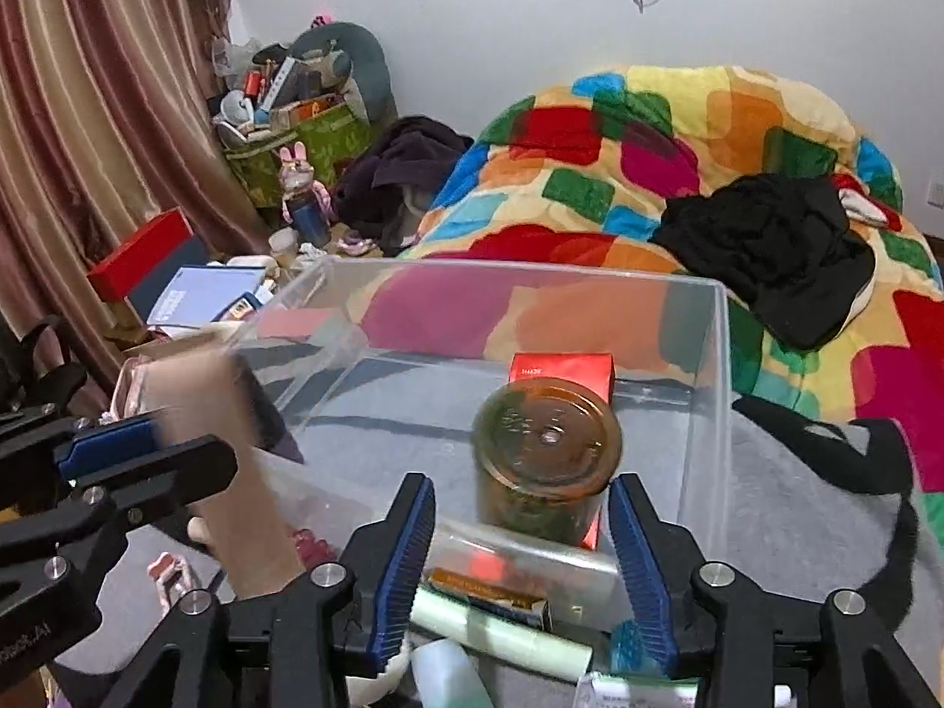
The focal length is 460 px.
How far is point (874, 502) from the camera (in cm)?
17.1
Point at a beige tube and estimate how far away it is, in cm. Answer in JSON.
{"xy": [243, 520], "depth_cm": 13.4}
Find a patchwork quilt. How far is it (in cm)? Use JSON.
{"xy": [677, 140], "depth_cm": 67.2}
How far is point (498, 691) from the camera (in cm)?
14.8
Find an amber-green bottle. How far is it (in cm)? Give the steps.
Position in the image: (546, 453)
Opposite edges: (471, 437), (613, 474)
Apparent span = √((613 - 471)² + (474 - 437)²) = 147 px
Real span ≈ 3.8 cm
Depth = focal length × real span / apparent span = 460 × 3.8 / 147 = 11.9 cm
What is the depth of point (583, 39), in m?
1.267
